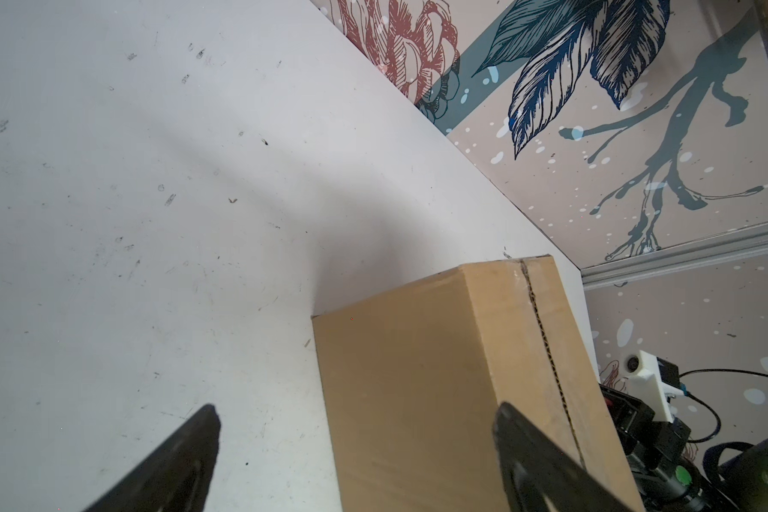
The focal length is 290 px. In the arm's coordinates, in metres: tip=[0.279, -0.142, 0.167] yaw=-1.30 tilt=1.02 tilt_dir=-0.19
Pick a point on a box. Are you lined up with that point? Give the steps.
Box: at (469, 339)
Going straight down, the gripper lands at: (224, 399)
Error right in the picture ≈ 0.072 m
Error up in the picture ≈ 0.028 m
Picture right, in the arm's axes = (cos(yaw), sin(yaw)) = (cos(-1.30), sin(-1.30)) = (0.267, -0.964)
Picture up, in the arm's axes = (-sin(yaw), cos(yaw)) = (0.964, 0.267)
Move = error right · picture right + error up · picture up = 0.072 · (0.267, -0.964) + 0.028 · (0.964, 0.267) = (0.046, -0.062) m
Goal = tip + move = (0.279, -0.142) + (0.046, -0.062) = (0.325, -0.204) m
Distance to move = √(0.046² + (-0.062)²) = 0.077 m
Lined up (within 0.02 m)? 0.077 ≥ 0.02, so no
